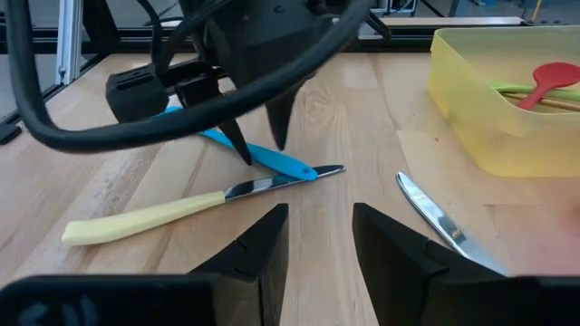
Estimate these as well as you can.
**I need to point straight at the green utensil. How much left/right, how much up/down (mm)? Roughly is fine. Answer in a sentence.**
To face the green utensil head-on, the hand should translate 287 mm to the right and 16 mm up.

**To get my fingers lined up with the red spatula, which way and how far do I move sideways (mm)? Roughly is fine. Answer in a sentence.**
Compared with the fingertips, the red spatula sits off to the side by 288 mm to the right.

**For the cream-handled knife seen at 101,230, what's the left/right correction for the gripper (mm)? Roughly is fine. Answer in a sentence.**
The side-to-side move that centers the gripper on the cream-handled knife seen at 101,230 is 142 mm to the left.

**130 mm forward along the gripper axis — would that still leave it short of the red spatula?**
Yes

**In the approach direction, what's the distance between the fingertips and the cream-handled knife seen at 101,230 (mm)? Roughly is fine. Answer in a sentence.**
The axial distance from the jaws to the cream-handled knife seen at 101,230 is 76 mm.

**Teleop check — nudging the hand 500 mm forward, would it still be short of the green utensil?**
No

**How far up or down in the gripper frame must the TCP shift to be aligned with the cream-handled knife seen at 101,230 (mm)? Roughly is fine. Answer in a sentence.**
In the gripper frame, the vertical correction needed to align with the cream-handled knife seen at 101,230 is 58 mm down.

